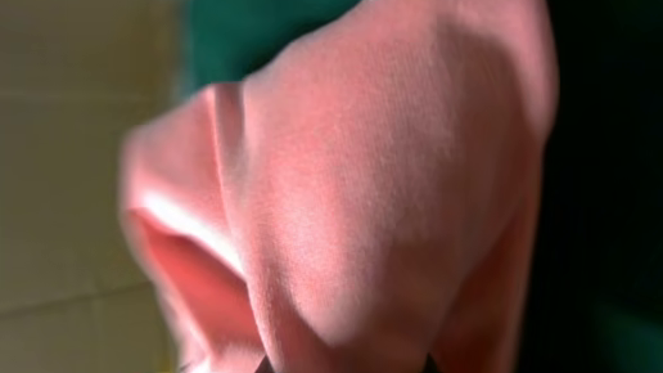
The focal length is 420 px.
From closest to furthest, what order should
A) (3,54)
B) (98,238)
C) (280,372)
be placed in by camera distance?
(280,372) < (3,54) < (98,238)

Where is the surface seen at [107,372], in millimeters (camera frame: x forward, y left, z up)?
(876, 464, -385)

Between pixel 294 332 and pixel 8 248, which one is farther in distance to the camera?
pixel 8 248

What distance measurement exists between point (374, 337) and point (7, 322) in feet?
3.141

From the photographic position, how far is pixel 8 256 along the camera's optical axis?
0.771 metres

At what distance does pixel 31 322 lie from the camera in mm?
799

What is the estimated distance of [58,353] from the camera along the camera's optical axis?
0.826 meters

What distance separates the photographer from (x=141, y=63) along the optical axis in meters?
0.847

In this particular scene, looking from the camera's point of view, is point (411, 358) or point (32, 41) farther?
point (32, 41)

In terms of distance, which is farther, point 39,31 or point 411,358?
point 39,31

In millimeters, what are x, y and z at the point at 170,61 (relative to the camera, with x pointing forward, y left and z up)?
(764, 290, 226)

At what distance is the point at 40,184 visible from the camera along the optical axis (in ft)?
2.579

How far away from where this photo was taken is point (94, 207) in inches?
32.86

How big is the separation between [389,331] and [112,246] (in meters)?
0.917

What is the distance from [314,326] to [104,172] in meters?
0.890

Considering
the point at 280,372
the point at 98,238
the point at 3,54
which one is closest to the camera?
the point at 280,372

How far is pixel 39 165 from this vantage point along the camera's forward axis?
2.570 ft

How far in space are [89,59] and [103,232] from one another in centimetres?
33.3

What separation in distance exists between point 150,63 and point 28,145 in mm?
265

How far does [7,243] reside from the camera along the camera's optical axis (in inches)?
30.28

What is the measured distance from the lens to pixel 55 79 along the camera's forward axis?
0.781 m

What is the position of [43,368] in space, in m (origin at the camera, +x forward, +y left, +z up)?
(0.815, 0.552, -0.349)

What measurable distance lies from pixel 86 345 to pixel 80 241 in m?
0.214
